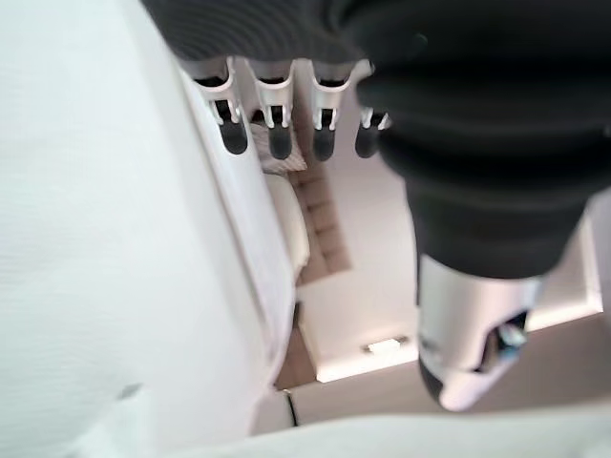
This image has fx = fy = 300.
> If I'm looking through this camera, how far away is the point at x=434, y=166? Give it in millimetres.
74 millimeters
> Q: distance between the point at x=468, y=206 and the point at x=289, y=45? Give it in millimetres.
61 millimeters
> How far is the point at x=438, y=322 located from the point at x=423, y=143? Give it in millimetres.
75 millimeters
